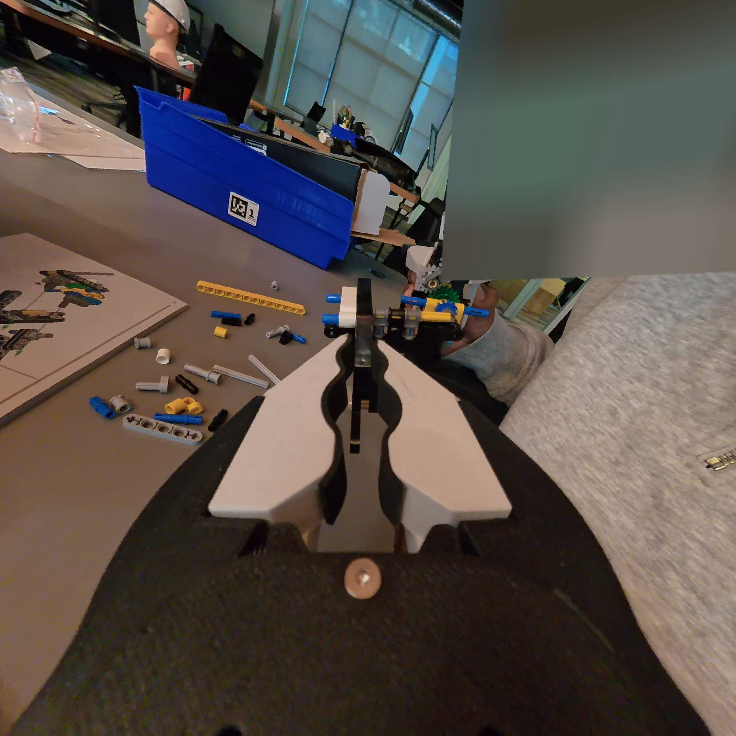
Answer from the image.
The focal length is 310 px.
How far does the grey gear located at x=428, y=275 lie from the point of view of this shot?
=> around 0.19 meters
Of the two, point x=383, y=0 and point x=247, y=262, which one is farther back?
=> point x=383, y=0
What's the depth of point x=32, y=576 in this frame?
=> around 0.11 meters
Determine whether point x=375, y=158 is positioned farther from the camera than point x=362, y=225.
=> yes
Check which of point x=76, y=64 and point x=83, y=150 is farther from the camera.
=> point x=76, y=64
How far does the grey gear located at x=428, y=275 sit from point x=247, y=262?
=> around 0.27 meters
